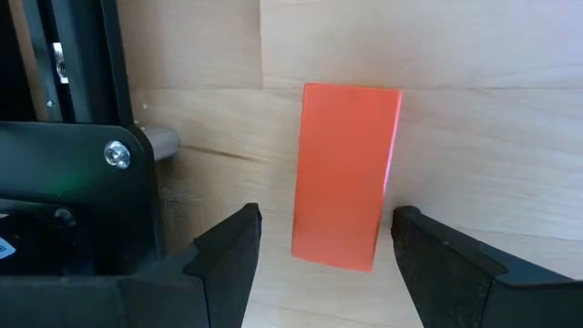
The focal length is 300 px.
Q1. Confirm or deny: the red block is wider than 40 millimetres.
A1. No

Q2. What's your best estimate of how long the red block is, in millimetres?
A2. 60 millimetres

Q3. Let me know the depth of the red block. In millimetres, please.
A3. 93 millimetres

